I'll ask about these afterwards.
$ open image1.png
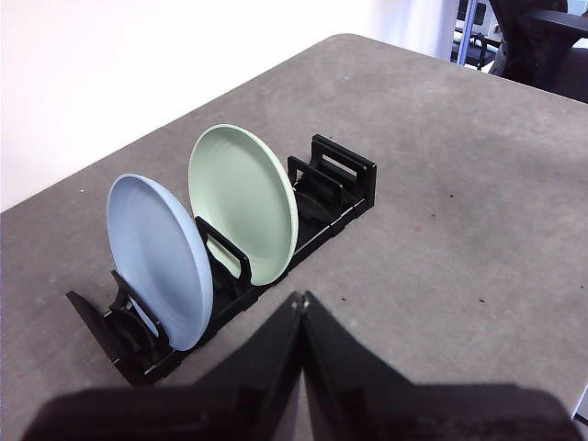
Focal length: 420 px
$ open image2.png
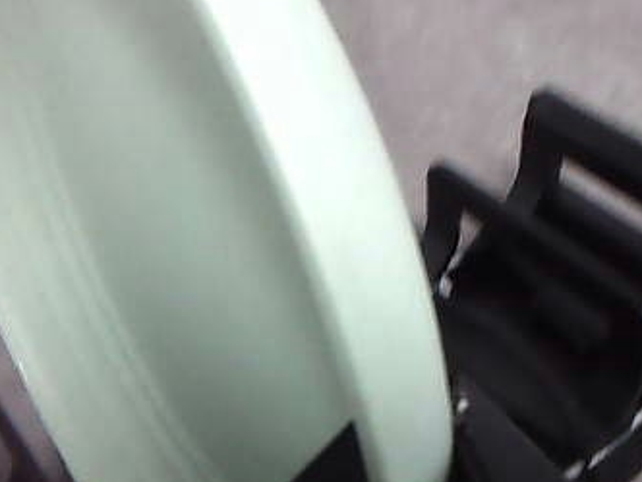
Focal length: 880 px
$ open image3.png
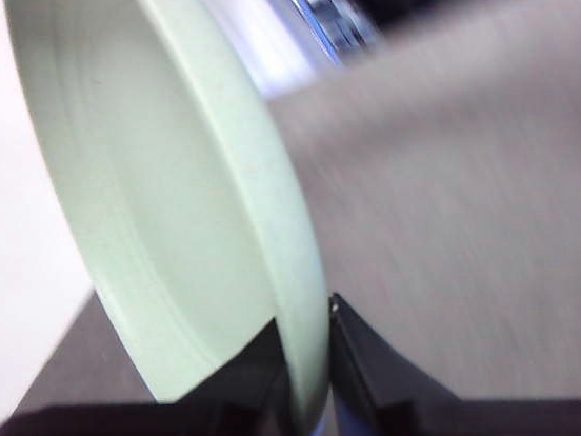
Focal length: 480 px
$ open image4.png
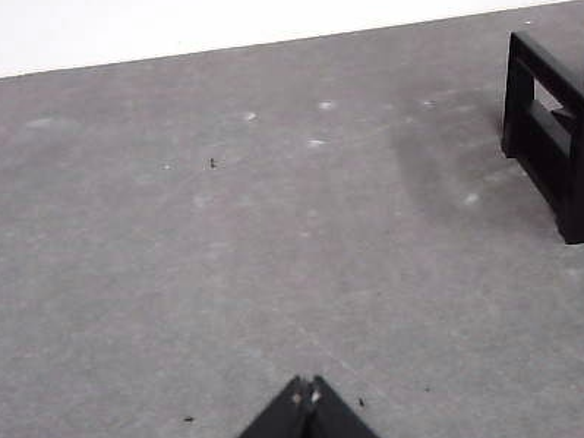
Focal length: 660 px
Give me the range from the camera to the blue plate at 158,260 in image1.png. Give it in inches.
20
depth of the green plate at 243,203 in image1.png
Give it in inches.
21
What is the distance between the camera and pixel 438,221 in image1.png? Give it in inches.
23
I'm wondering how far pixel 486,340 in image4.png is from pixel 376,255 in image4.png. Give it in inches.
3
